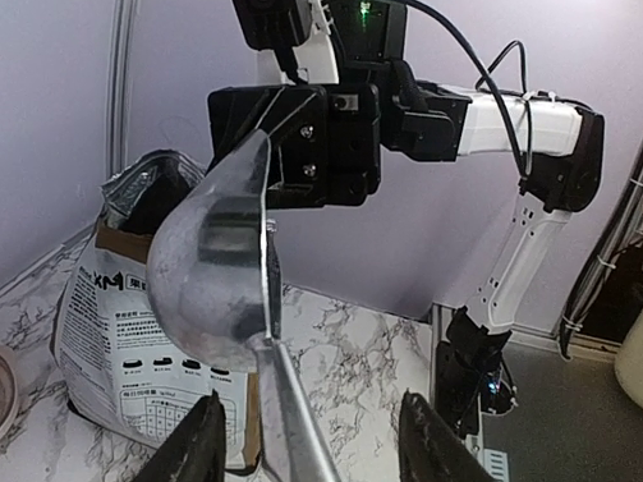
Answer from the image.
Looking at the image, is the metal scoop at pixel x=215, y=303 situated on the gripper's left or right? left
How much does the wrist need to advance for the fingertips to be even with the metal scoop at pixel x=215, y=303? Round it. 2 cm
